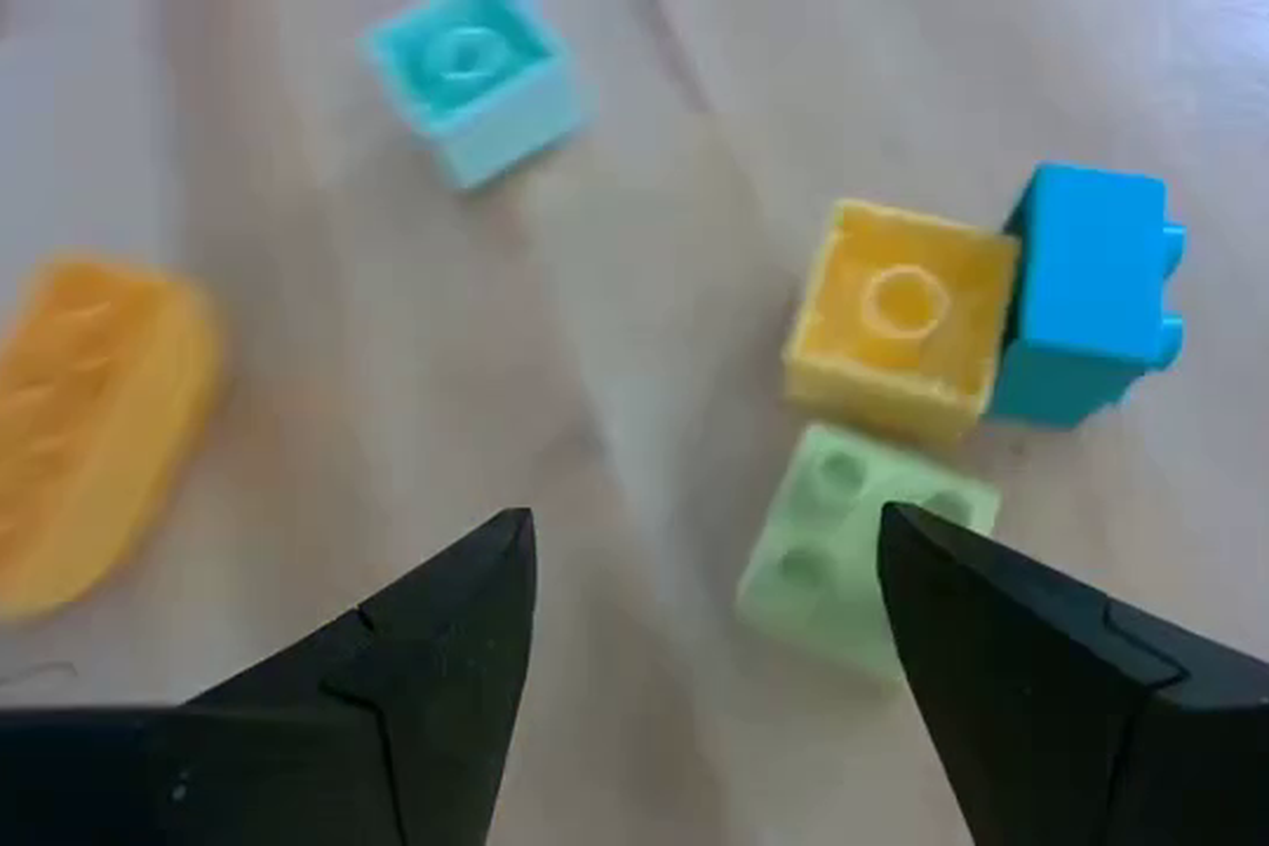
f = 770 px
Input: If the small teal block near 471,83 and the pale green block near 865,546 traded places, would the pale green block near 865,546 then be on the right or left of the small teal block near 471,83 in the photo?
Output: left
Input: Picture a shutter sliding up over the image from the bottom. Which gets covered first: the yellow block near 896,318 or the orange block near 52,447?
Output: the orange block
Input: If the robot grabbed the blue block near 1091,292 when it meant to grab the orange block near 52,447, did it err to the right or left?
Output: right
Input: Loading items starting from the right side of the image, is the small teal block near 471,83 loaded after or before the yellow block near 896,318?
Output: after
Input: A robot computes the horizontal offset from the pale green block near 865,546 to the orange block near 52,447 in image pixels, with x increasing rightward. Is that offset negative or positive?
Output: negative
